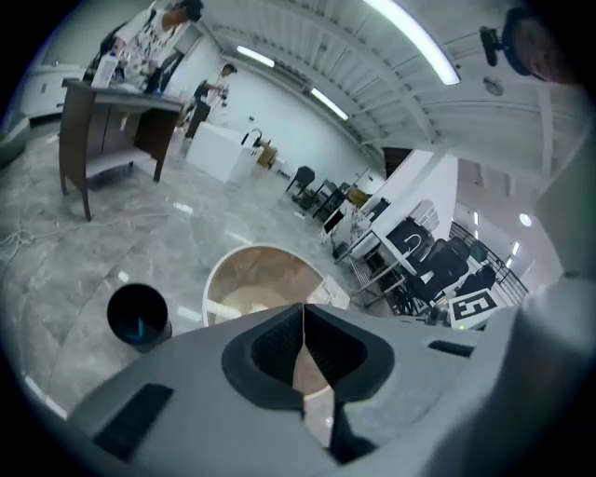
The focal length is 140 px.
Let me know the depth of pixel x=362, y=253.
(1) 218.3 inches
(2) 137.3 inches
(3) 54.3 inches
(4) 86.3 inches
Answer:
4
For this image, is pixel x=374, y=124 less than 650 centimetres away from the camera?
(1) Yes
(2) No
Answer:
1
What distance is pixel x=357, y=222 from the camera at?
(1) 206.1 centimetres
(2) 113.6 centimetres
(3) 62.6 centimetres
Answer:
1
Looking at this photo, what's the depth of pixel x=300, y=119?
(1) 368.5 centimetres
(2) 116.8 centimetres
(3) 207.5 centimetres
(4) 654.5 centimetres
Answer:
1
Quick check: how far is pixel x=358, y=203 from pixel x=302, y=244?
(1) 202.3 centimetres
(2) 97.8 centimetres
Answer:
1
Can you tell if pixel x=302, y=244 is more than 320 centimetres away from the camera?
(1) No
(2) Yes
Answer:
1
